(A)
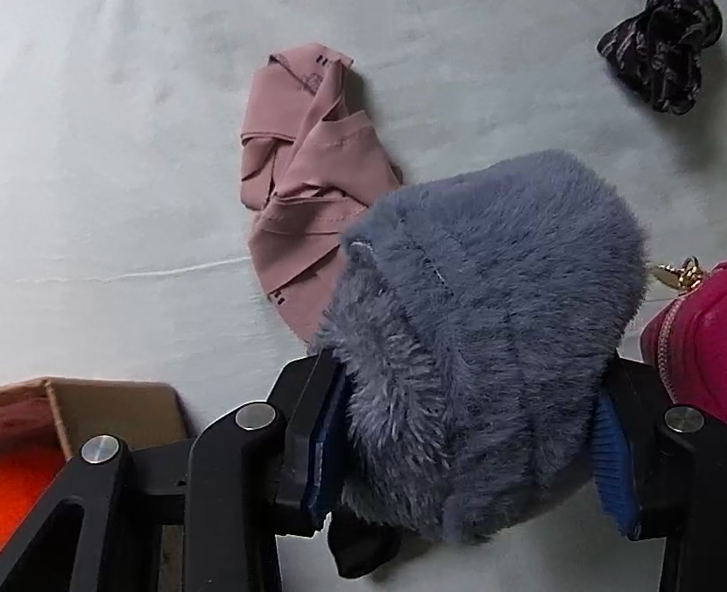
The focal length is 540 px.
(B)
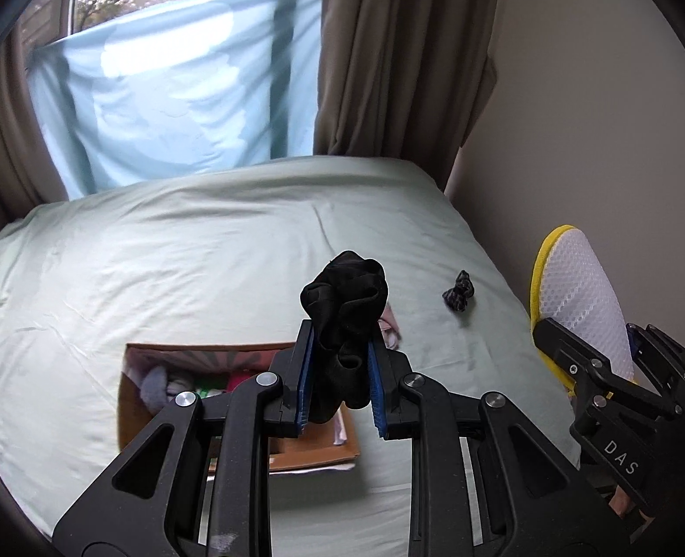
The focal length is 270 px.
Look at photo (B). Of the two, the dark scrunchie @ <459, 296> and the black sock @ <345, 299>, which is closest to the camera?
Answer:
black sock
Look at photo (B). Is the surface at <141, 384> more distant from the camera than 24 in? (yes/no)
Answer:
No
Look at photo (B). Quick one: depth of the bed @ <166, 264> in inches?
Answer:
19.9
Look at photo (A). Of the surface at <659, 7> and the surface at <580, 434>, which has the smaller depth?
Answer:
surface at <580, 434>
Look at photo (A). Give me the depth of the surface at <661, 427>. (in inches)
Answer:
2.9
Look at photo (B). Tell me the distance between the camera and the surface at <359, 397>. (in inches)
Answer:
4.0
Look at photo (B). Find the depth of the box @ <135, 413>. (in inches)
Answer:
10.6
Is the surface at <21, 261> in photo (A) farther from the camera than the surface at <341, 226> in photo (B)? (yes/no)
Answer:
No
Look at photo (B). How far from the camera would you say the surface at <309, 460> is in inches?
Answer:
10.4
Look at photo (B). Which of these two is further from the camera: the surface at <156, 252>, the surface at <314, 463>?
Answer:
surface at <156, 252>
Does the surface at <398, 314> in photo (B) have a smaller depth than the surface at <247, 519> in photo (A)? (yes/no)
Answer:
No
